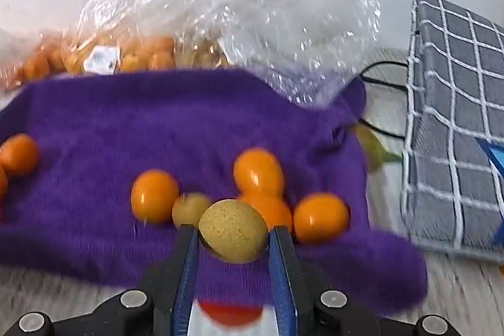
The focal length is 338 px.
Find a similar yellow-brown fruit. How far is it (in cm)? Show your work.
Position in the image: (191, 209)
Edge pixels: (179, 226), (199, 193)
Apparent size = √((199 − 179)² + (226 − 193)²) = 39 px
Real size ≈ 2.3 cm
Distance from the camera = focal length × real size / apparent size = 338 × 2.3 / 39 = 19.9 cm
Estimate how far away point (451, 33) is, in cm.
29.7
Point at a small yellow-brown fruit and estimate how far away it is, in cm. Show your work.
Position in the image: (234, 230)
Edge pixels: (209, 207), (259, 256)
Apparent size = √((259 − 209)² + (256 − 207)²) = 70 px
Real size ≈ 2.5 cm
Distance from the camera = focal length × real size / apparent size = 338 × 2.5 / 70 = 12.1 cm
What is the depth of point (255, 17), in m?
0.332
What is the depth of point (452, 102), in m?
0.253
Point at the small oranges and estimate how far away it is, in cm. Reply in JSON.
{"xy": [258, 171], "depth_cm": 21.6}
